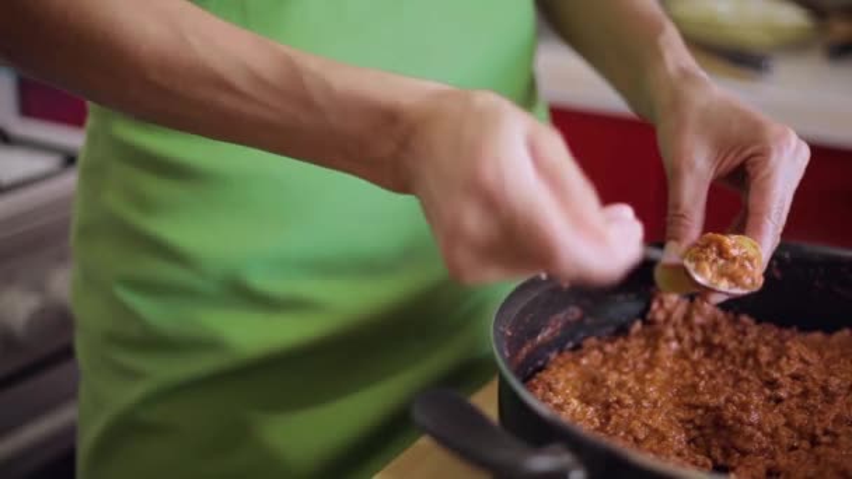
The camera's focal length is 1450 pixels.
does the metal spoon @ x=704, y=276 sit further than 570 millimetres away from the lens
Yep.

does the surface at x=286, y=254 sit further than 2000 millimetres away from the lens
Nope.

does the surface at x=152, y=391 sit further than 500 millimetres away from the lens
Yep.

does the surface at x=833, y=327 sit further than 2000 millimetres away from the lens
Nope.

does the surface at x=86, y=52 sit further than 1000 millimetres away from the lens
Nope.

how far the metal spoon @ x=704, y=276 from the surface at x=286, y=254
27.2 centimetres.

